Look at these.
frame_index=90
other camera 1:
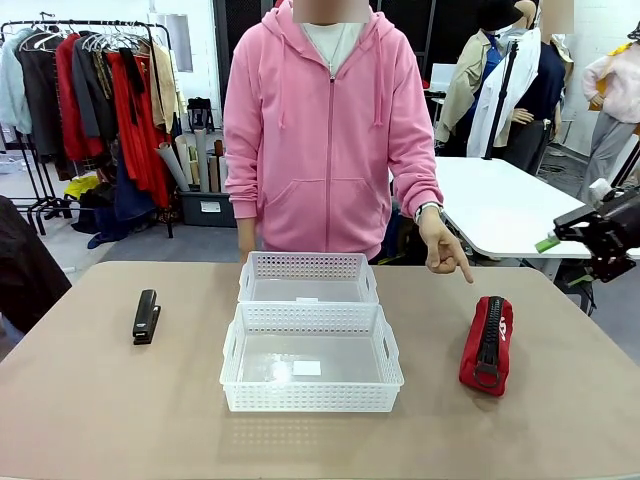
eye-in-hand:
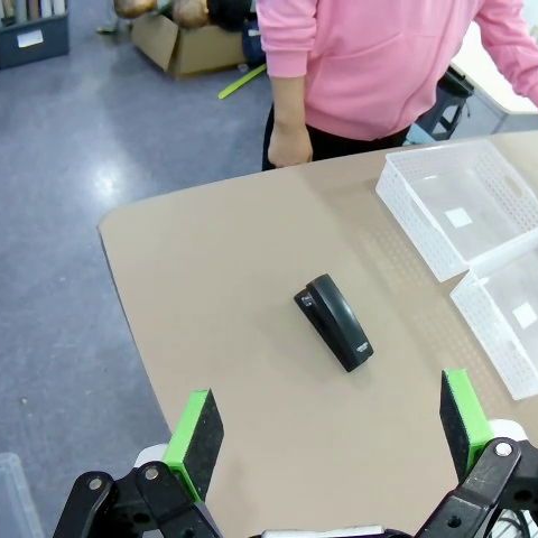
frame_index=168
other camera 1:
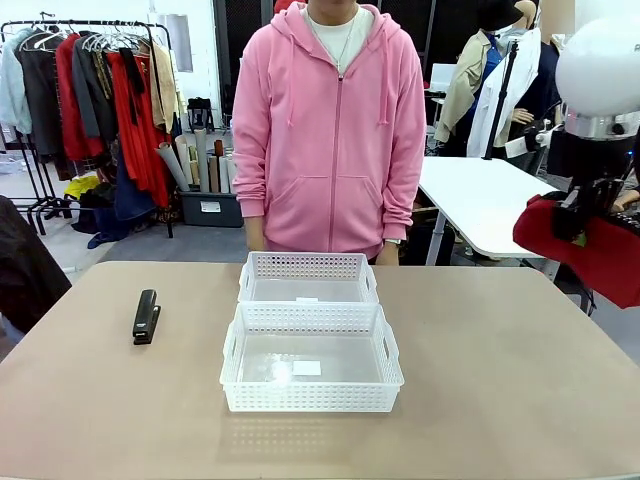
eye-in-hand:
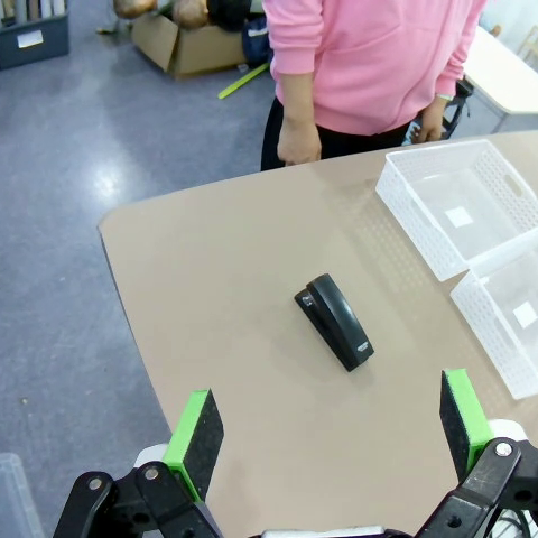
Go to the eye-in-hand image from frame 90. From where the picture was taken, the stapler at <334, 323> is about 47 cm away.
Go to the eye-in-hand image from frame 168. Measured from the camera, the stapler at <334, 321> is 47 cm away.
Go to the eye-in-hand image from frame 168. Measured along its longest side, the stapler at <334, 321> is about 11 cm.
